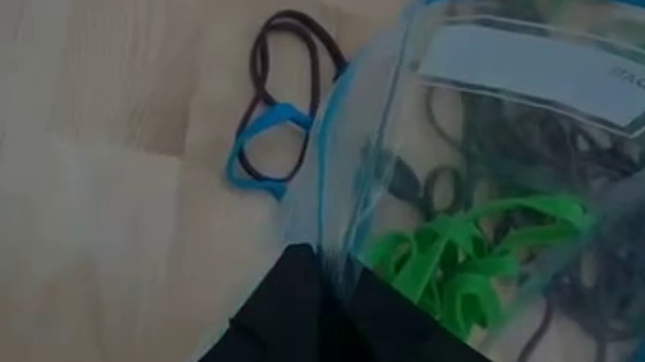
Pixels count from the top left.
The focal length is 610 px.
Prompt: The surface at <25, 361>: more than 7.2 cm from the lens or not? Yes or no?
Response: yes

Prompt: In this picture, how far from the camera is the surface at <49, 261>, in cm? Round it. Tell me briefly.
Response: Approximately 17 cm.

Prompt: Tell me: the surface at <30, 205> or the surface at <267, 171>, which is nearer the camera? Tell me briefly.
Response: The surface at <30, 205>.

